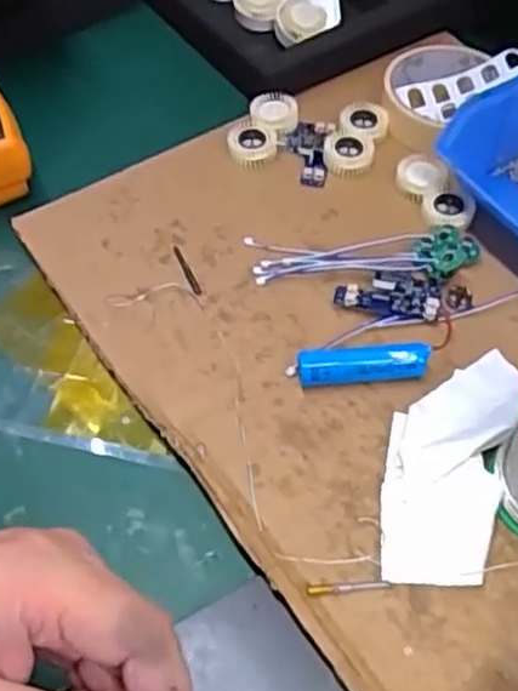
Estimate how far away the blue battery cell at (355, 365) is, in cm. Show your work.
Edge pixels: (294, 369), (429, 360)
Physical size ≈ 7.2 cm
Apparent size = √((429 − 294)² + (369 − 360)²) = 135 px
Focal length ≈ 800 px
Distance = focal length × physical size ÷ apparent size = 800 × 7.2 ÷ 135 = 42.7 cm
